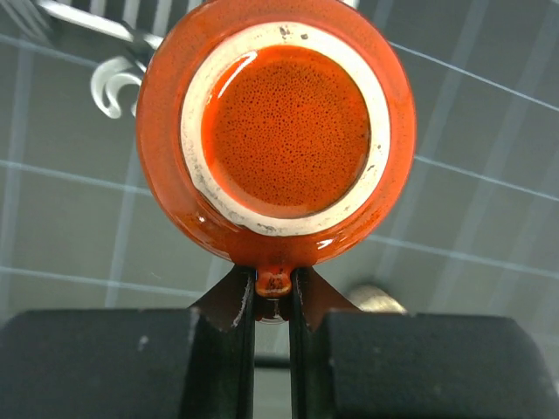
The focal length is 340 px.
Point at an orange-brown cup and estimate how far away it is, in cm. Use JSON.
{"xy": [276, 115], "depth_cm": 9.7}
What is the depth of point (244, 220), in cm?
10.0
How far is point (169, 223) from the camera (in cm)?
36.6
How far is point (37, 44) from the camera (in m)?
0.299
